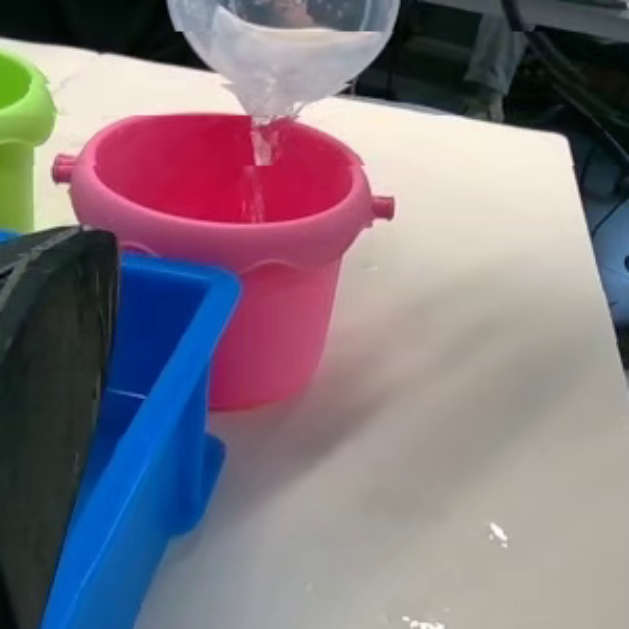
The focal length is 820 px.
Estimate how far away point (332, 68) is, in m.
0.309
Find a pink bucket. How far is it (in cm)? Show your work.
Location: (168, 183)
Edges: (169, 117), (327, 339)
Span in pixels = √((327 − 169)² + (339 − 117)²) = 272 px
Physical span ≈ 11.3 cm
Depth = focal length × physical span ÷ span in pixels = 820 × 11.3 ÷ 272 = 34.1 cm
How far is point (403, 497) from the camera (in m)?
0.304
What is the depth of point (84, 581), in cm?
16.1
